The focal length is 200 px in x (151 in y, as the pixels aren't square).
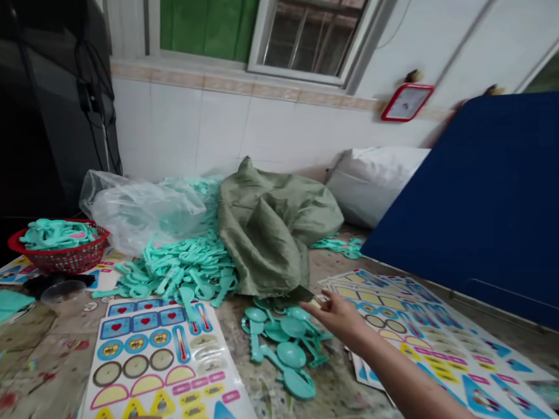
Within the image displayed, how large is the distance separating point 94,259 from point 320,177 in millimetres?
1095

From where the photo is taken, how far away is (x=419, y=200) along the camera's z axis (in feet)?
2.358

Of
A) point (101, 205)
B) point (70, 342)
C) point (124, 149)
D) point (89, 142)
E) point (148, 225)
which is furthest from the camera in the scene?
point (124, 149)

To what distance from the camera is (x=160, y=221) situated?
55.3cm

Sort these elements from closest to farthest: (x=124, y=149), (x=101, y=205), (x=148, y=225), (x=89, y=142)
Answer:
1. (x=101, y=205)
2. (x=148, y=225)
3. (x=89, y=142)
4. (x=124, y=149)

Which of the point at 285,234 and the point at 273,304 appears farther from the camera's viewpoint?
the point at 285,234

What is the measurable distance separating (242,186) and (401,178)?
0.647 metres

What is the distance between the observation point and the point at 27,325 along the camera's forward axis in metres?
0.221

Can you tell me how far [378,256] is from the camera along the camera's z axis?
0.832 metres

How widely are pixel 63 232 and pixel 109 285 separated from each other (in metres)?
0.192

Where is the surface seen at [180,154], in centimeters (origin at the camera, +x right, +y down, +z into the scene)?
(-55.7, -42.7, 106.4)

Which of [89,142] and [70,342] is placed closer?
[70,342]

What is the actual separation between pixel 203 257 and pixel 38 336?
0.354 metres

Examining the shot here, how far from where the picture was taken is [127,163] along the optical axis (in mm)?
949

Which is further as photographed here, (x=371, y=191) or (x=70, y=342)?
(x=371, y=191)

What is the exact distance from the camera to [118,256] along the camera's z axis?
0.435m

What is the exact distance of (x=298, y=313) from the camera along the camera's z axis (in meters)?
0.452

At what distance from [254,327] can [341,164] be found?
1.011 meters

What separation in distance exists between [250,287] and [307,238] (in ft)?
1.328

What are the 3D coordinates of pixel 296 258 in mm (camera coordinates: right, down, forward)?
(35, 151, 490)

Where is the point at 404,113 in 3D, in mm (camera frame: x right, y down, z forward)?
(632, -687, 1396)

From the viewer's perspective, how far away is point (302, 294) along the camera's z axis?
462mm

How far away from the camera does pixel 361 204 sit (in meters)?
1.049
